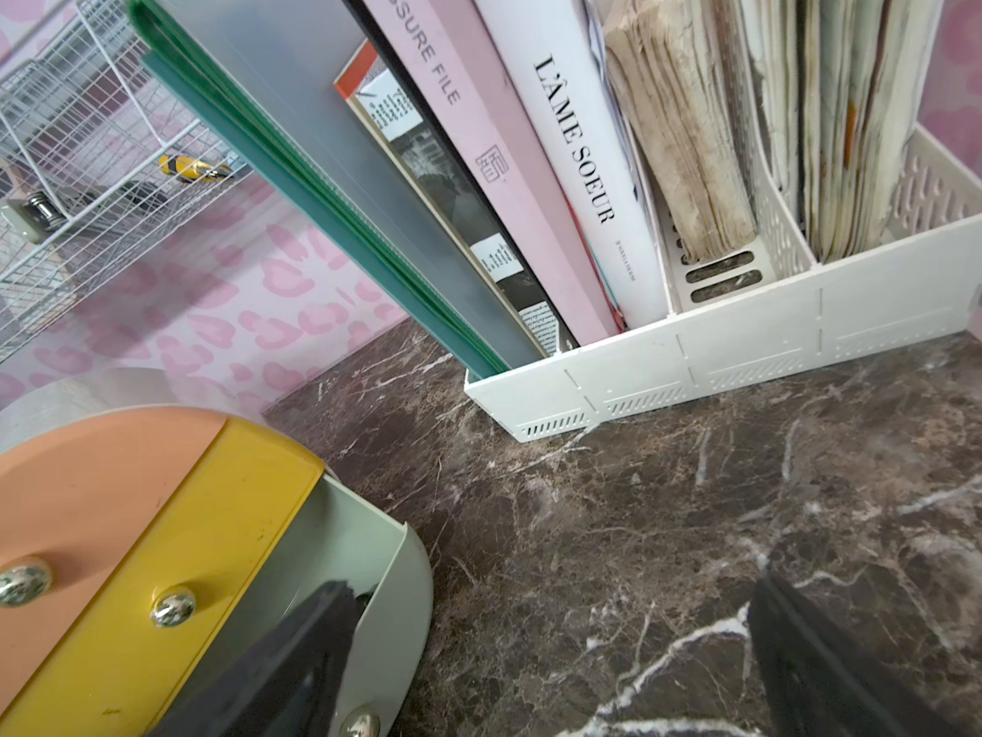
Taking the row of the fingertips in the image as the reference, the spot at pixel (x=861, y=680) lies below it.
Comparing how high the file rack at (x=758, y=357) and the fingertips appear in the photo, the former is higher.
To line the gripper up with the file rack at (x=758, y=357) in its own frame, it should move 143 millimetres to the right and 31 millimetres down.
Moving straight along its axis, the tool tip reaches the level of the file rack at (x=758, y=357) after 194 millimetres.
